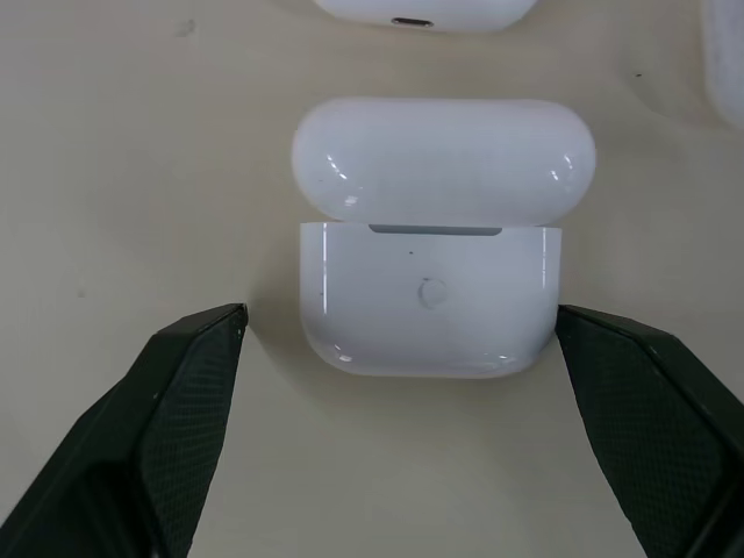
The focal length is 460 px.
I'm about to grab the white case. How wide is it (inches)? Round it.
Approximately 2 inches.
